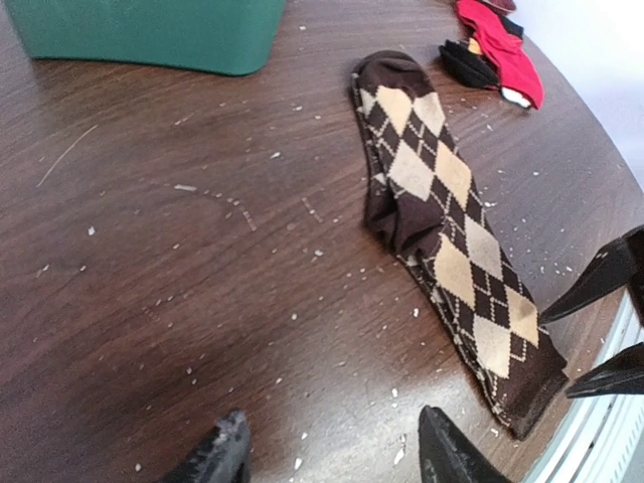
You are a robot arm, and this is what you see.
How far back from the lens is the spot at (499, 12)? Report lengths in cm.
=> 43.8 cm
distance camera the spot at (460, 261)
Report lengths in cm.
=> 21.3 cm
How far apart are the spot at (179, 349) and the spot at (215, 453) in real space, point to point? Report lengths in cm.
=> 9.8 cm
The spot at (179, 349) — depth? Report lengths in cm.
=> 15.2 cm
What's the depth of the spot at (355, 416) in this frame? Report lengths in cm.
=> 16.6 cm
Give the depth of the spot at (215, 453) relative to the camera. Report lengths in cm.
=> 6.7 cm
